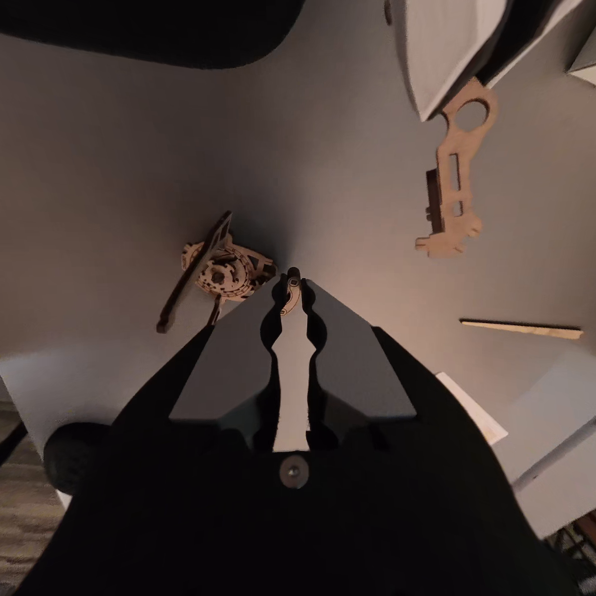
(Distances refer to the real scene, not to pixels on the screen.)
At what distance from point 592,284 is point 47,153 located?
0.37 m

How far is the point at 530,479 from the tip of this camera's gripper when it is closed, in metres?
0.44

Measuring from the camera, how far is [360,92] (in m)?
0.13

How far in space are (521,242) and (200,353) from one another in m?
0.21

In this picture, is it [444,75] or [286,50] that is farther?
[286,50]

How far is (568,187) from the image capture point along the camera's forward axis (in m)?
0.15

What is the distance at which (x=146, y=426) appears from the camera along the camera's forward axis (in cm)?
6.2

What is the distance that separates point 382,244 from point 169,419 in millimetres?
154

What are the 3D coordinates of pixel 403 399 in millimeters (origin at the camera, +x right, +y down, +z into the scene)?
(29, 28, 68)

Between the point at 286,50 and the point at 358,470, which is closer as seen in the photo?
the point at 358,470

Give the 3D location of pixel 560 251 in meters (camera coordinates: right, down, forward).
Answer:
(0.183, -0.033, 0.174)

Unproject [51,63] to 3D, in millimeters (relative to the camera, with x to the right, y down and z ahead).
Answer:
(-119, -113, 121)

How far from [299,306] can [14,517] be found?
3.09 m

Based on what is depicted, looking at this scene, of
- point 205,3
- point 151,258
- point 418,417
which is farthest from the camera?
point 151,258

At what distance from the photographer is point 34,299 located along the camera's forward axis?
0.600ft

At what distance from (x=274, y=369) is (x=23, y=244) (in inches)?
7.87

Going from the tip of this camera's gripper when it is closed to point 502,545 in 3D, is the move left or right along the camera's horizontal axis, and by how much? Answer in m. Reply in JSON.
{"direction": "right", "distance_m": 0.035}

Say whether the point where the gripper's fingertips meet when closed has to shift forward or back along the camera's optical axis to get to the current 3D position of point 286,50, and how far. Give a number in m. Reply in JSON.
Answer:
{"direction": "back", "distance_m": 0.032}

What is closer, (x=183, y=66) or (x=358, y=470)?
(x=358, y=470)

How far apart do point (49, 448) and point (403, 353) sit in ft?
1.14

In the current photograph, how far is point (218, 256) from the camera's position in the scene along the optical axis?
0.15m

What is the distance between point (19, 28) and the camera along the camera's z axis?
0.11m

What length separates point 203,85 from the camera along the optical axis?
0.415ft

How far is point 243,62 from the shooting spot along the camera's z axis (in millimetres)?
122

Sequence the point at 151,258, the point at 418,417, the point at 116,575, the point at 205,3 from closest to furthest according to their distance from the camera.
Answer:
the point at 116,575, the point at 418,417, the point at 205,3, the point at 151,258

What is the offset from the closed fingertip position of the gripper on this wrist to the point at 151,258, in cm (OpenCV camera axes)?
(-9.8, -1.4, 1.7)

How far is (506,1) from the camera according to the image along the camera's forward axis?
0.142ft
